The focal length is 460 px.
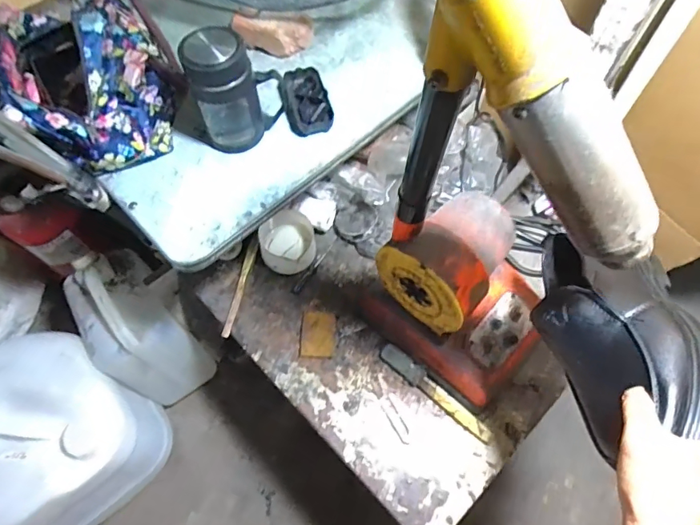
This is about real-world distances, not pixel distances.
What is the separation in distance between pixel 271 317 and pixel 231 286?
0.281 ft

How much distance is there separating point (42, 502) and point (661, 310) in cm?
83.7

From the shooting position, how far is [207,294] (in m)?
0.722

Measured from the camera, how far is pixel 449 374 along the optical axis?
0.604 metres

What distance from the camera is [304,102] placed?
2.088 ft

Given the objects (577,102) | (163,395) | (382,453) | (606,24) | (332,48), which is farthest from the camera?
(163,395)

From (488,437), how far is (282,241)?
0.428 m

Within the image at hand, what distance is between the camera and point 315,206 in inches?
29.24

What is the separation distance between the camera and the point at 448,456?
619 millimetres

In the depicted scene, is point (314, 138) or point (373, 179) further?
point (373, 179)

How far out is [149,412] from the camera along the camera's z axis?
2.779ft

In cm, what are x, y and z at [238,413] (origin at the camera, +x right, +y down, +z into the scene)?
(-24.6, 33.2, 100.1)

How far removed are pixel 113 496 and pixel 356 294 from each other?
1.963 ft

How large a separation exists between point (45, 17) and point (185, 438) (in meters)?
0.804

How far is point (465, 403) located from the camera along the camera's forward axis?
63.7cm

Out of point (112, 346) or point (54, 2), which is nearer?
point (54, 2)

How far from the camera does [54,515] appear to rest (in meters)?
0.720

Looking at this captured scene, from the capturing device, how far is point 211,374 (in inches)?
39.61

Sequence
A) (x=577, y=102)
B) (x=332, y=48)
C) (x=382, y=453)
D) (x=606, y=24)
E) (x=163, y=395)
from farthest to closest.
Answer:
(x=163, y=395) → (x=332, y=48) → (x=382, y=453) → (x=606, y=24) → (x=577, y=102)

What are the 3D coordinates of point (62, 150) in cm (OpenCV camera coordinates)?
(-36.8, -14.3, 58.1)

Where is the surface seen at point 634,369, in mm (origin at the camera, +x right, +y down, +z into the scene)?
(232, 87, 370)

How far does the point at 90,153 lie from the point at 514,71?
1.659ft

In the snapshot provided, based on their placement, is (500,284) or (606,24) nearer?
(606,24)
